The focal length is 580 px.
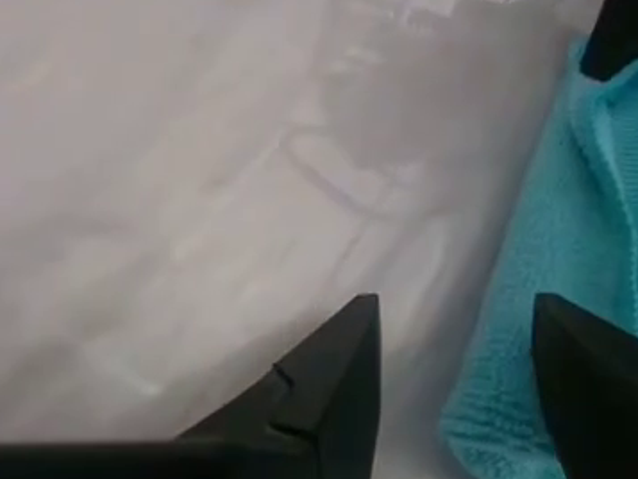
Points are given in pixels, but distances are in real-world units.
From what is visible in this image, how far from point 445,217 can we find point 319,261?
0.130ft

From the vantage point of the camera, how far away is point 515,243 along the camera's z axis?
0.451 ft

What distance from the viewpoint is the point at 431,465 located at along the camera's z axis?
124 mm

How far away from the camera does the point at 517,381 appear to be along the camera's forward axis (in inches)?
4.54

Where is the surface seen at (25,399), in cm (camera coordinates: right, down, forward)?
(-4.4, 2.4, 9.7)

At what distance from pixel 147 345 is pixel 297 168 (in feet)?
0.160

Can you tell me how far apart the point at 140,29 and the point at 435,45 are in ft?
0.269

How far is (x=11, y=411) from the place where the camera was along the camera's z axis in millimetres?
95

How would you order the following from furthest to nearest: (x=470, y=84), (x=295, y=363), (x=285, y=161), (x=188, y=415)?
(x=470, y=84) → (x=285, y=161) → (x=188, y=415) → (x=295, y=363)

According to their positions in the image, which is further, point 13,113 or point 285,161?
point 285,161

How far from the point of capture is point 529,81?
177 mm

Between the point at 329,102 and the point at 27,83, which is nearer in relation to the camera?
the point at 27,83

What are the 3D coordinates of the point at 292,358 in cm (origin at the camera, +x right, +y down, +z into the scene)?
(-0.3, 1.6, 7.8)

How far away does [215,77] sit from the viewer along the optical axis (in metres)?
0.127

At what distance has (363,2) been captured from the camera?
0.154 meters

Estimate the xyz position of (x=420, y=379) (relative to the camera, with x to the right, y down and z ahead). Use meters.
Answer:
(0.023, 0.031, 0.130)

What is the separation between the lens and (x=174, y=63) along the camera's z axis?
0.406 feet

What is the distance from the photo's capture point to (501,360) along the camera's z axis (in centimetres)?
11.8

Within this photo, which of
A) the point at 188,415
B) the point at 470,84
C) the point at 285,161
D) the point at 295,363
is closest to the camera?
the point at 295,363

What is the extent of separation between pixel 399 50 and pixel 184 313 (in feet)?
0.302

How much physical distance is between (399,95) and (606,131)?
64 mm

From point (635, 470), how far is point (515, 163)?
0.112 metres

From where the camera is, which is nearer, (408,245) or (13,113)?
(13,113)
